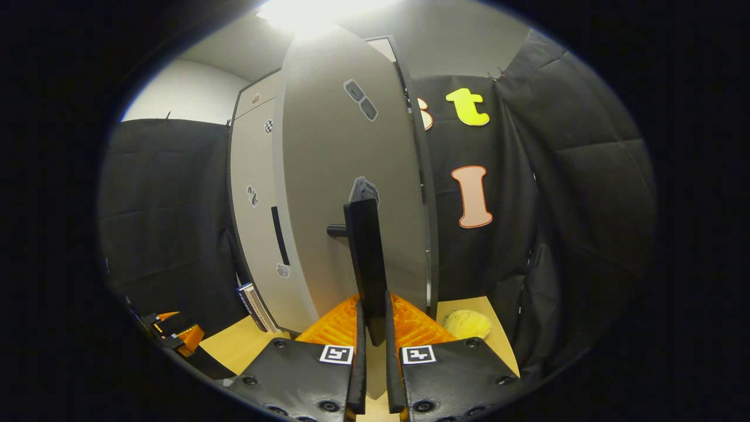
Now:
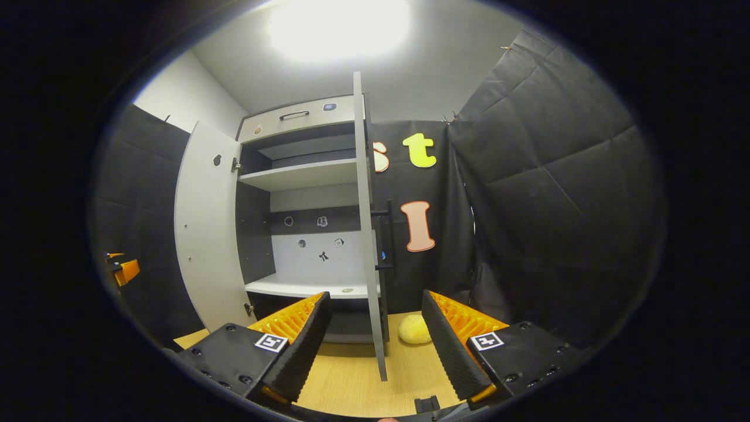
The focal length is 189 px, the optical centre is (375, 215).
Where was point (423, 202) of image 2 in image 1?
[478, 167]
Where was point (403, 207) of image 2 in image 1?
[454, 173]
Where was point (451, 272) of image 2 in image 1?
[507, 254]
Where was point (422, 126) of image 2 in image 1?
[466, 82]
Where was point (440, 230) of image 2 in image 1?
[498, 202]
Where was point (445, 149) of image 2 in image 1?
[496, 107]
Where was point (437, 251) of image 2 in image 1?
[494, 228]
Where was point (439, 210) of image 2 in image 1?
[496, 178]
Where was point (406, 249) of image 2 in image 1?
[458, 225]
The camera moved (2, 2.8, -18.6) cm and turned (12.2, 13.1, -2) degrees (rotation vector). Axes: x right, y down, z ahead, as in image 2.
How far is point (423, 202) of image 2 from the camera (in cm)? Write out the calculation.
Match in image 1: (478, 167)
Lens distortion: too large to triangulate
Estimated depth ≈ 110.2 cm
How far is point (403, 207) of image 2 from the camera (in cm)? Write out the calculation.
Match in image 1: (454, 173)
Lens distortion: too large to triangulate
Estimated depth ≈ 109.6 cm
